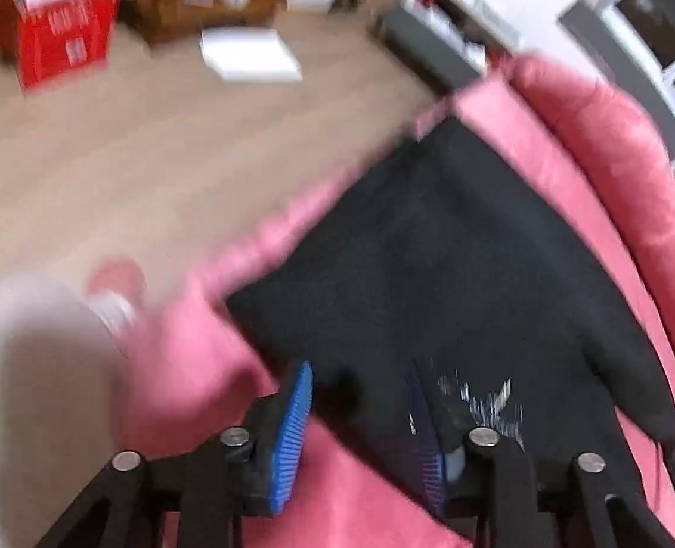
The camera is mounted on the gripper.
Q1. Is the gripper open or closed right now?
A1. It's open.

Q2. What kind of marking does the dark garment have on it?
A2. It has a pale, silvery design made of streaky, uneven strokes.

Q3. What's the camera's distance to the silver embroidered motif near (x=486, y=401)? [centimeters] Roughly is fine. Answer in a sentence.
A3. The camera is 22 cm from the silver embroidered motif near (x=486, y=401).

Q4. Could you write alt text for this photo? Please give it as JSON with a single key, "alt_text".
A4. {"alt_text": "A gripper with blue ridged pads reaches toward a black long-sleeved top spread on pink fabric, with a wood-toned floor behind."}

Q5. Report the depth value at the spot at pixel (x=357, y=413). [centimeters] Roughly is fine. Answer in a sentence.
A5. The camera is 17 cm from the spot at pixel (x=357, y=413).

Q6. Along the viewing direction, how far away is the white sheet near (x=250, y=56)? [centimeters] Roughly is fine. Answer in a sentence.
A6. It's about 102 cm away.

